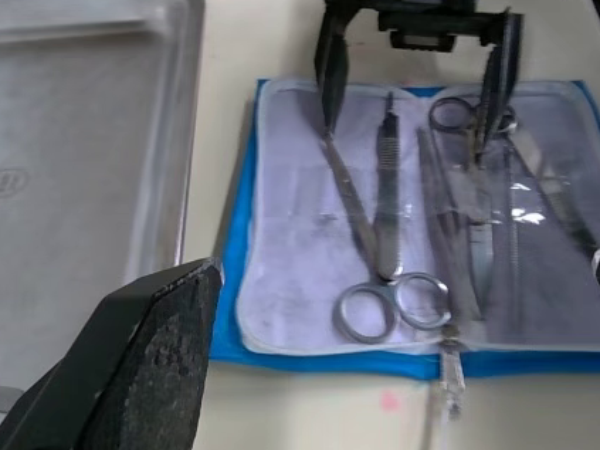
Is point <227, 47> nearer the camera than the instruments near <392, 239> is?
no
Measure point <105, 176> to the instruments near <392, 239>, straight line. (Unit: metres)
0.149 metres
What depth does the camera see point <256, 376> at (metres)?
0.215 metres
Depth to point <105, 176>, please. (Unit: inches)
11.4 inches
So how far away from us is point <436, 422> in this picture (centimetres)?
19.6 centimetres
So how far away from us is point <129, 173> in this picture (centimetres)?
28.8 centimetres
